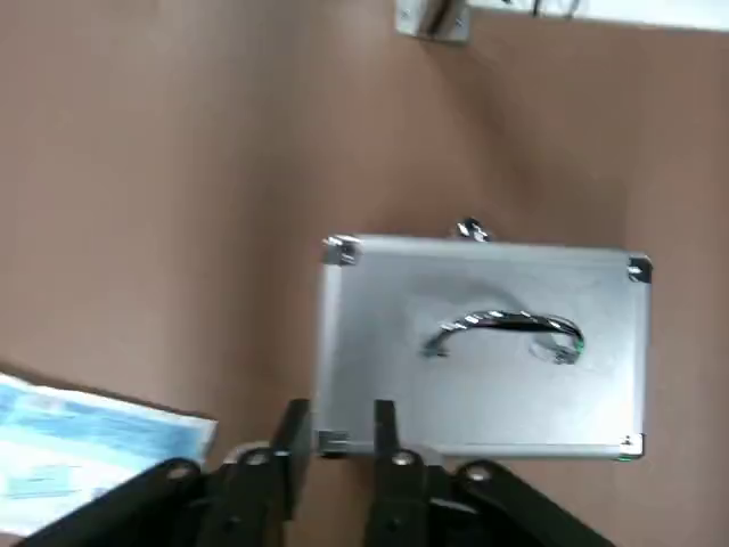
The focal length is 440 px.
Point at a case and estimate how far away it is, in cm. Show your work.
Position in the image: (505, 348)
Endpoints: (320, 343), (645, 358)
Apparent size = sqrt((645 - 320)**2 + (358 - 343)**2) = 325 px
Actual size ~ 23.6 cm
Depth = focal length * actual size / apparent size = 440 * 23.6 / 325 = 32.0 cm
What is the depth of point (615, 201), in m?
0.493
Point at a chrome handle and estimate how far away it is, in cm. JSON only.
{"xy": [519, 321], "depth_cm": 30.5}
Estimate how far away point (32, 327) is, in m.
0.427
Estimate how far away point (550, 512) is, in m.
0.089
